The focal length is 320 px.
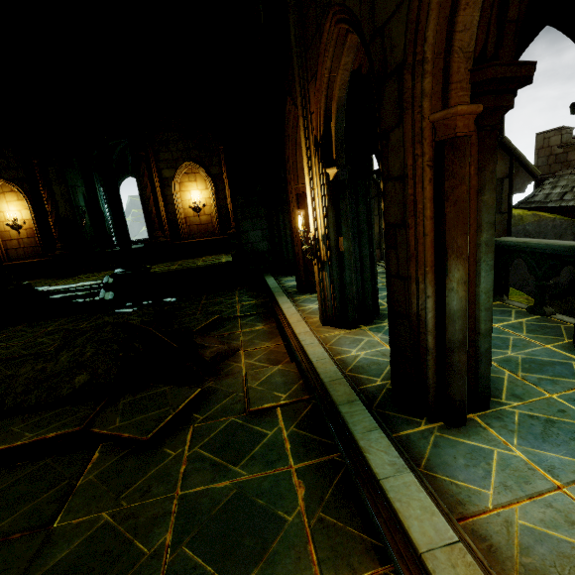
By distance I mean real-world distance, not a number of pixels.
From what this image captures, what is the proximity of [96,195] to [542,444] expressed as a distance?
22938 millimetres

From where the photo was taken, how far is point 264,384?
16.0ft

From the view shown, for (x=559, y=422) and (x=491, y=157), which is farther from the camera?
(x=559, y=422)

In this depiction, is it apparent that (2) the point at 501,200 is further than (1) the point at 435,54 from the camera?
Yes

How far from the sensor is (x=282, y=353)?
620 cm

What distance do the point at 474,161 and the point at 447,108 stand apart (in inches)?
22.2

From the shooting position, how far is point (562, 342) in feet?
15.0

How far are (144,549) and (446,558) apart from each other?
2319mm

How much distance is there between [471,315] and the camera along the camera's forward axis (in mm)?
3099

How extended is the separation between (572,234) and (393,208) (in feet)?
46.5

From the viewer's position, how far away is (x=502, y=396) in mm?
3584

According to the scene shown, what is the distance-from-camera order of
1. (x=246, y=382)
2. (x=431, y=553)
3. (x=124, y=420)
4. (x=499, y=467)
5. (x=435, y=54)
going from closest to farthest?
1. (x=431, y=553)
2. (x=435, y=54)
3. (x=499, y=467)
4. (x=124, y=420)
5. (x=246, y=382)

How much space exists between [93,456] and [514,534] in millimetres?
4263

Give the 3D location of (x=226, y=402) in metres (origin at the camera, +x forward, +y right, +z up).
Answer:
(4.65, -0.88, -1.66)

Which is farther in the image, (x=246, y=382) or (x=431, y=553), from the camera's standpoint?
(x=246, y=382)

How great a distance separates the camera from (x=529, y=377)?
3850 millimetres

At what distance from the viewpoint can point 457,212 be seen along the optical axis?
269 centimetres

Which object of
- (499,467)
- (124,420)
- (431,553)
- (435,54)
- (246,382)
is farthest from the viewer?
(246,382)

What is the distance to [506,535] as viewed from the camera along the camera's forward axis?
2154 millimetres

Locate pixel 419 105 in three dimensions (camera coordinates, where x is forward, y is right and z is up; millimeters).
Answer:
(2686, 1143, 1567)

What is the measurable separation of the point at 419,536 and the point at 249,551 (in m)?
1.35

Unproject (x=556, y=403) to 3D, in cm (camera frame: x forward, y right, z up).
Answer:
(332, 290, -126)

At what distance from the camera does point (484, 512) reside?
2325mm
